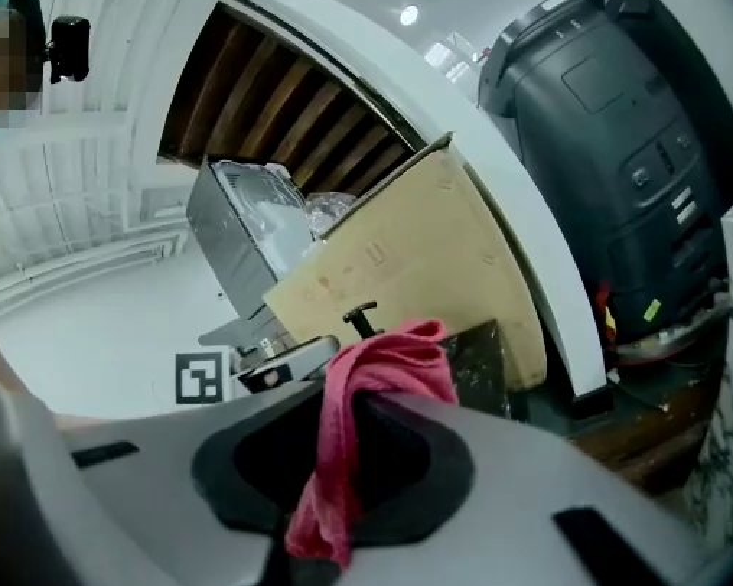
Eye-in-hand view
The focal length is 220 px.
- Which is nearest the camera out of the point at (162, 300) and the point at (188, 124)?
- The point at (188, 124).
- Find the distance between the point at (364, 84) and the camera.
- About 1.31 m.
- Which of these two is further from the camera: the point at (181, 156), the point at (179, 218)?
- The point at (179, 218).
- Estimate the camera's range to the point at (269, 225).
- About 0.97 m.
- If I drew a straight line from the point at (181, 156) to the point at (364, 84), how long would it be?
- About 1.64 m.
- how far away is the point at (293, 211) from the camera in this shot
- About 1.09 m.
